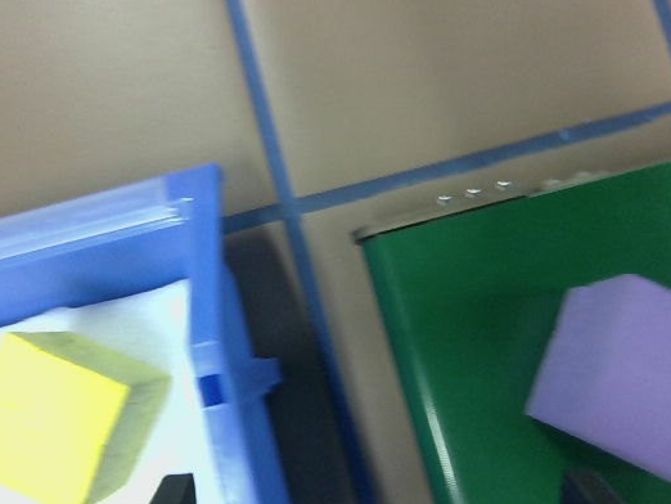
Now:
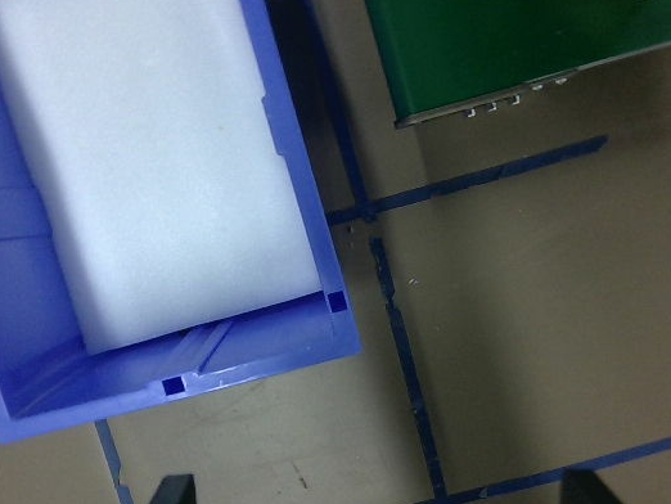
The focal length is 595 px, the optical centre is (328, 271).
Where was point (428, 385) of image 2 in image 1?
out of view
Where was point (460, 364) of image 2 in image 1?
out of view
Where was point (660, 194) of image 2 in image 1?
out of view
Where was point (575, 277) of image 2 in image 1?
out of view
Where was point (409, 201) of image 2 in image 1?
out of view
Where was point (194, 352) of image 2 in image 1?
out of view
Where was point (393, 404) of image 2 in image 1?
out of view
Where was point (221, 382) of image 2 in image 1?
out of view
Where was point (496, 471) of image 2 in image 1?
out of view
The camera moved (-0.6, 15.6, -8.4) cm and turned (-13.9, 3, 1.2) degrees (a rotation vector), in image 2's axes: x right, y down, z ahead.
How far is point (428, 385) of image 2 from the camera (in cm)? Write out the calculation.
Match in image 1: out of view, so can't triangulate
Depth by eye ~ 45.5 cm
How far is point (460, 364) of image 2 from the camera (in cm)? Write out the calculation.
Match in image 1: out of view, so can't triangulate
Depth by eye ~ 45.3 cm
